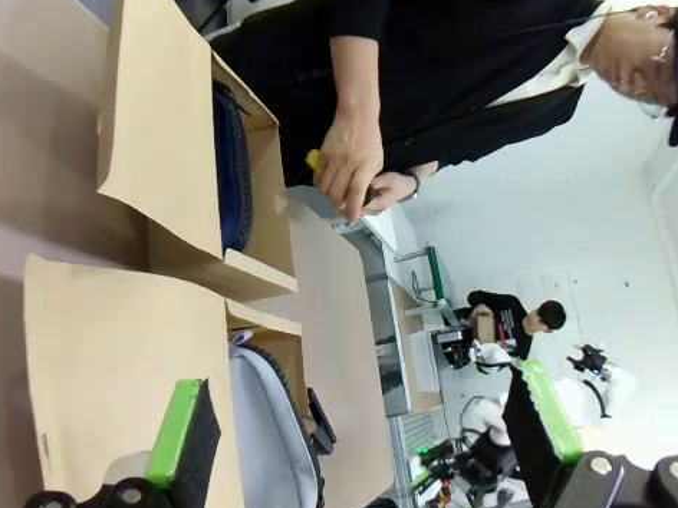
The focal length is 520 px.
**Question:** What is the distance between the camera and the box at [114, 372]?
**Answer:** ~303mm

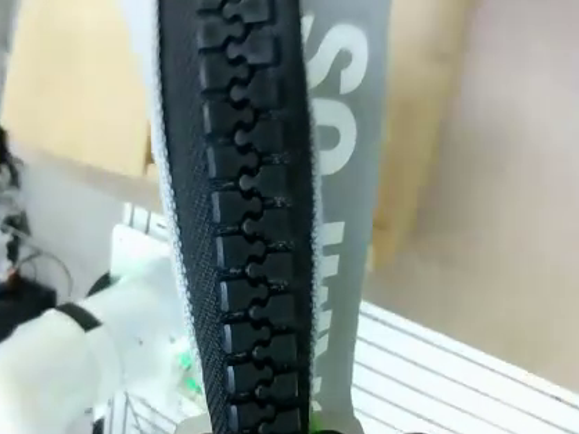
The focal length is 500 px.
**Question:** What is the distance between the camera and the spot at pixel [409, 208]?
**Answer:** ~296mm

